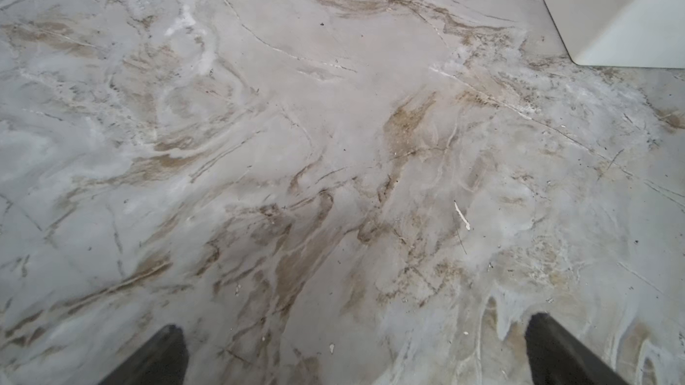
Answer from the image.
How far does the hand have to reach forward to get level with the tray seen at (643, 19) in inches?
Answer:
8.0 inches
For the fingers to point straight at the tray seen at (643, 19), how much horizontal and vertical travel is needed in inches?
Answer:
9.0 inches to the right; 2.4 inches up
